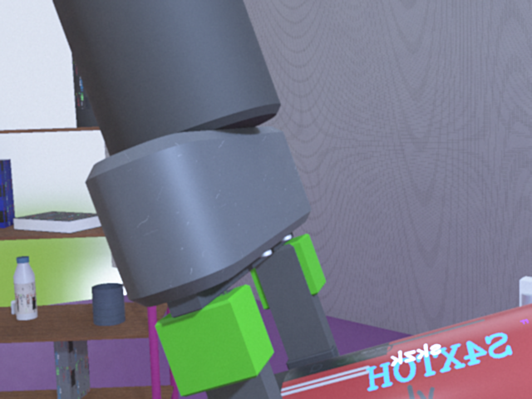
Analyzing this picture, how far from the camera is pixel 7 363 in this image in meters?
3.444

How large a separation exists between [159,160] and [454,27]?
3.353m

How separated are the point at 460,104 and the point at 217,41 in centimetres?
326.1

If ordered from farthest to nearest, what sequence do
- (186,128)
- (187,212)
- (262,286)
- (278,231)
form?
1. (262,286)
2. (278,231)
3. (186,128)
4. (187,212)

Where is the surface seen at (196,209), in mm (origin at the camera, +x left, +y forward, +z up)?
(21, 210, -3)

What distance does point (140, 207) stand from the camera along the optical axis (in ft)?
0.685

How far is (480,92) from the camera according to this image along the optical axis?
3256 millimetres

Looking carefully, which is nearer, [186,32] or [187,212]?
[187,212]

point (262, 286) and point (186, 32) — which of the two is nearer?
point (186, 32)

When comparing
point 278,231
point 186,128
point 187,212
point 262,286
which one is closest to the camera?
point 187,212

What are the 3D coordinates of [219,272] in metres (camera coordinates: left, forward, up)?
(0.014, 0.211, -0.023)

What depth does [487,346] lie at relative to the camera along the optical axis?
0.243 meters

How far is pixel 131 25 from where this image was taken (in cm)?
24.3

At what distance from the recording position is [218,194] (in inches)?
8.65

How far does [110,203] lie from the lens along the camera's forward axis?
21.2 centimetres

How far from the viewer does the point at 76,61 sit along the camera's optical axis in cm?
26.6

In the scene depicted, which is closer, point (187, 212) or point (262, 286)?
point (187, 212)

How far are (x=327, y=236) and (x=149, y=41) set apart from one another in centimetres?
380.7

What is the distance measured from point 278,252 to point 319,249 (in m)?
3.778

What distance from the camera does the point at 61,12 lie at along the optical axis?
0.260m

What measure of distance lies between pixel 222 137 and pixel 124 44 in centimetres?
4.9

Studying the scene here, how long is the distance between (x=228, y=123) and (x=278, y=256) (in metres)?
0.091

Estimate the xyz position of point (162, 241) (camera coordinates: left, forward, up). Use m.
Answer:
(0.032, 0.208, -0.013)
